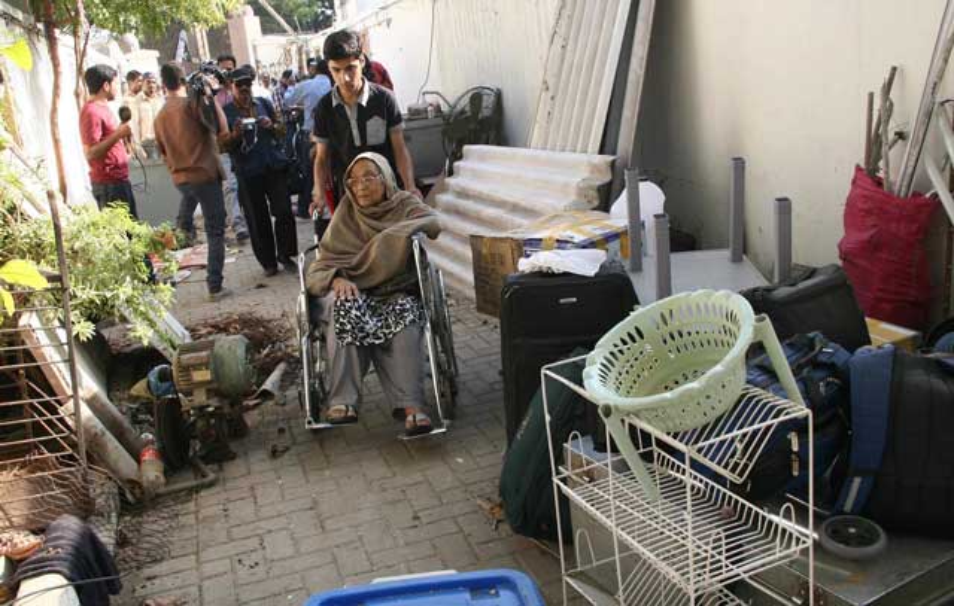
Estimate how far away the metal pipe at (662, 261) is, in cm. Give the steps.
Opposite edges: (660, 213), (664, 298)
Real size: about 36.8 cm
Size in pixels = sqrt((664 - 660)^2 + (298 - 213)^2) = 85 px
Focal length: about 820 px
Distance from the camera = focal length * real size / size in pixels = 820 * 36.8 / 85 = 355.0 cm
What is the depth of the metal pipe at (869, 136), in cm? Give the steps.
Opposite edges: (870, 91), (867, 171)
Real size: about 35.0 cm
Size in pixels = sqrt((870 - 867)^2 + (171 - 91)^2) = 80 px
Distance from the camera = focal length * real size / size in pixels = 820 * 35.0 / 80 = 358.8 cm
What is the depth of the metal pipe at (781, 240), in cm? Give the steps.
Opposite edges: (782, 196), (782, 281)
Real size: about 36.7 cm
Size in pixels = 281 - 196 = 85 px
Distance from the camera = focal length * real size / size in pixels = 820 * 36.7 / 85 = 354.0 cm
